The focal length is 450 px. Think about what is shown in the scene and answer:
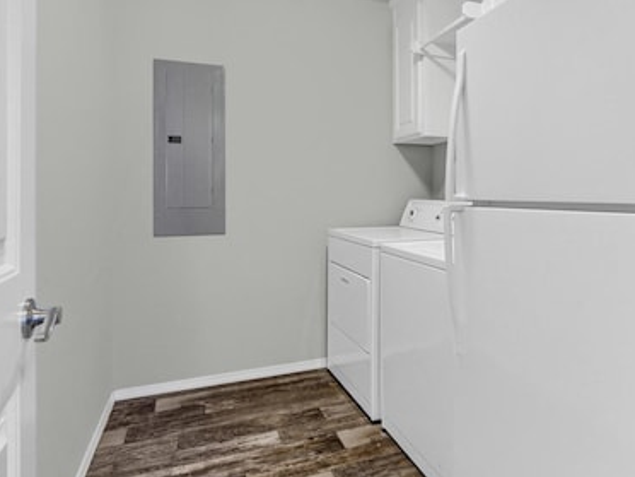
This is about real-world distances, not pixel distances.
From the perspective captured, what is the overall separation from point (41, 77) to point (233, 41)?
4.78ft

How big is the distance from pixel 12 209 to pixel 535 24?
1.09 m

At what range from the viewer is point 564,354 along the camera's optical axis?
3.07ft

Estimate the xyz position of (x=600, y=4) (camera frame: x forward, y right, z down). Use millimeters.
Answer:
(783, 566, -468)

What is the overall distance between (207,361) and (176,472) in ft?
2.77

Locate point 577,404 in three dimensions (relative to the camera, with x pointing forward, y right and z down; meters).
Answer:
(0.91, 0.56, 0.35)

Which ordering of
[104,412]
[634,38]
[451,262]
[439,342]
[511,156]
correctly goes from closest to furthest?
[634,38] < [511,156] < [451,262] < [439,342] < [104,412]

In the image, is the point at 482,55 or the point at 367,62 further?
the point at 367,62

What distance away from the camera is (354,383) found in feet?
8.28

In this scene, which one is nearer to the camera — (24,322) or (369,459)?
(24,322)

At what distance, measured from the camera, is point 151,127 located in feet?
8.76

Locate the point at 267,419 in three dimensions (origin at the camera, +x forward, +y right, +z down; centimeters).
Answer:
(241, -22, 90)

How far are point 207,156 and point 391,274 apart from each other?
1.37 m

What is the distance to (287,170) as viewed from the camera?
2.87 metres

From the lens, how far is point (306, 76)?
283 cm

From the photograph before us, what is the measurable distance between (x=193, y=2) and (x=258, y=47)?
16.7 inches

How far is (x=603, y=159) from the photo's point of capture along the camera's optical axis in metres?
0.80

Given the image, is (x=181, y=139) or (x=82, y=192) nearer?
(x=82, y=192)

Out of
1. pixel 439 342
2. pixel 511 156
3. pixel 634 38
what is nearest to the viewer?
pixel 634 38

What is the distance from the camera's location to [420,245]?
2077mm

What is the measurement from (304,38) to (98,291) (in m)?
1.85

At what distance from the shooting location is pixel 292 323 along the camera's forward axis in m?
2.96

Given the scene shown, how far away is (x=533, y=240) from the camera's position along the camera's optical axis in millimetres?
998
